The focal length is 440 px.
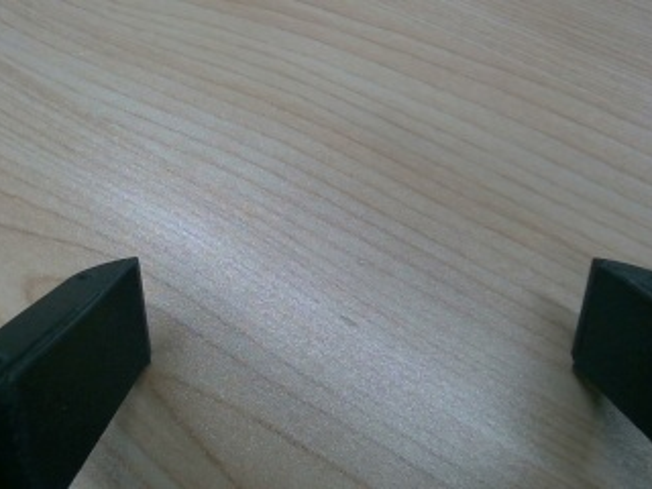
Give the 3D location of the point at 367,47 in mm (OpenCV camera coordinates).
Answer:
(13, -62, 139)

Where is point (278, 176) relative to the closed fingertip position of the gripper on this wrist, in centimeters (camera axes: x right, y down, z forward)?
(-2.0, -2.4, 0.5)

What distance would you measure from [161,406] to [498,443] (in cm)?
6.9

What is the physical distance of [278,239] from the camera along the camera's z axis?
109 millimetres

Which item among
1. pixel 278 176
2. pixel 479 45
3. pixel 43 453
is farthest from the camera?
pixel 479 45

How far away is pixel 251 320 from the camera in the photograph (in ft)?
0.327

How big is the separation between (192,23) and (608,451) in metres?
0.162

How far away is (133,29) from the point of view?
143 mm

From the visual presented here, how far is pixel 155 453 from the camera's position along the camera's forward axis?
88 millimetres

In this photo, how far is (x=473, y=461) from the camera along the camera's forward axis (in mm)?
87

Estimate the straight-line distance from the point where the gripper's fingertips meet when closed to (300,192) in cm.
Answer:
2.5

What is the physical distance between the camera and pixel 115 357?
71mm

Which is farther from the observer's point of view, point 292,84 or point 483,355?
point 292,84

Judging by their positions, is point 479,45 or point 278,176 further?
point 479,45

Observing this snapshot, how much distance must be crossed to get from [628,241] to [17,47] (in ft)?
0.610

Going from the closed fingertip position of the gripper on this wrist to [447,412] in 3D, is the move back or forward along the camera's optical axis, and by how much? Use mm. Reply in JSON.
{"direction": "back", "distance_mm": 21}

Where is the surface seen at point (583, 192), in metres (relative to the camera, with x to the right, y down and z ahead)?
(0.067, -0.014, 0.115)

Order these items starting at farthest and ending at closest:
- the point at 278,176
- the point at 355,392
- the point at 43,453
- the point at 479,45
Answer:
the point at 479,45 → the point at 278,176 → the point at 355,392 → the point at 43,453

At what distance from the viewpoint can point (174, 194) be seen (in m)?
0.114

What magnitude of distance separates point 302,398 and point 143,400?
33 millimetres

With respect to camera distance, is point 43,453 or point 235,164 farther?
point 235,164

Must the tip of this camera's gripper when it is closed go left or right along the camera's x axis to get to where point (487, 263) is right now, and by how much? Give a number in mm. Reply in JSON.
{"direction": "right", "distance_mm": 31}

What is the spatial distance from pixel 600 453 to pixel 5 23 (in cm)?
20.5

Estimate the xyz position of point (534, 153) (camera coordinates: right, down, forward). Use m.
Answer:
(0.057, -0.025, 0.121)

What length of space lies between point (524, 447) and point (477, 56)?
11.1 cm

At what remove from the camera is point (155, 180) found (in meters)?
0.116

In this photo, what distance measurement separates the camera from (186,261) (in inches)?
4.18
